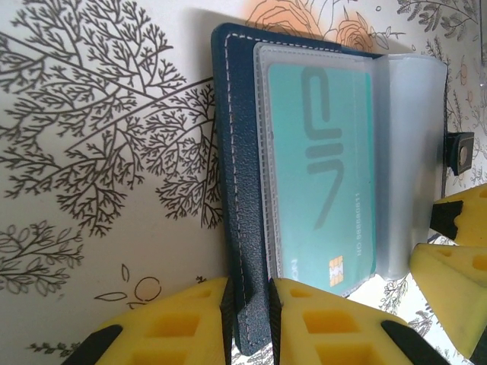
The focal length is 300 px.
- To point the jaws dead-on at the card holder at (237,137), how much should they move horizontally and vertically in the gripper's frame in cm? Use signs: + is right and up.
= [0, 5]
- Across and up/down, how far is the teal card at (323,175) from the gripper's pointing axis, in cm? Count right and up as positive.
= [3, 3]
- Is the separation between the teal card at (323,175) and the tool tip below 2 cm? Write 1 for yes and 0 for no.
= 0
